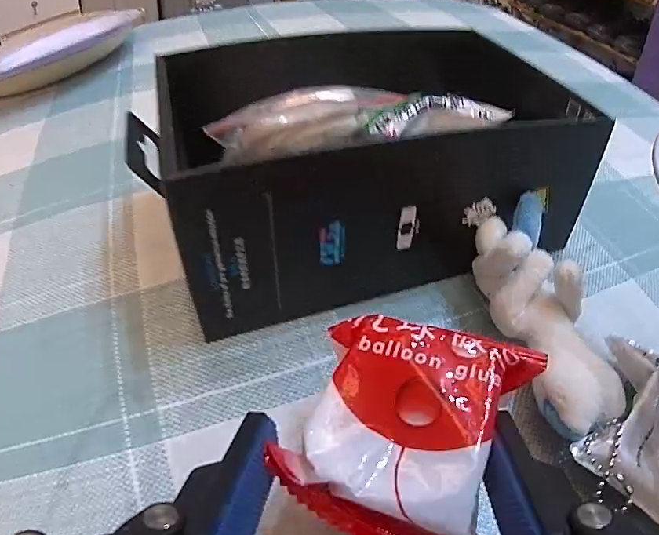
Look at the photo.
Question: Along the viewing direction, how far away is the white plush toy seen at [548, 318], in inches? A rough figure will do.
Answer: About 6 inches from the camera.

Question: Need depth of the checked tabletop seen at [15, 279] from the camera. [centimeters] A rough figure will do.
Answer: It's about 20 centimeters away.

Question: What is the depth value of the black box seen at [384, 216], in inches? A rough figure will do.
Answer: 7 inches.

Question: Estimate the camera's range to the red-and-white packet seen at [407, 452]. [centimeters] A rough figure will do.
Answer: Its depth is about 10 centimeters.

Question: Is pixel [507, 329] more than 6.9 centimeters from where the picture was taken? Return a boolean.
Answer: true

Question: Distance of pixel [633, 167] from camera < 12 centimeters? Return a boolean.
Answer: false

